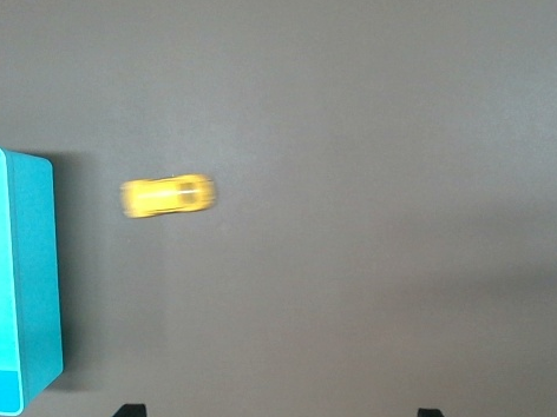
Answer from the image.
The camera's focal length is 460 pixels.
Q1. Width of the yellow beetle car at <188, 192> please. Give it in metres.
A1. About 0.046 m.

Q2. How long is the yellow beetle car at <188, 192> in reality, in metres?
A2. About 0.124 m.

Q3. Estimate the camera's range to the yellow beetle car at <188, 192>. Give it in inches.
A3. About 23.3 in.

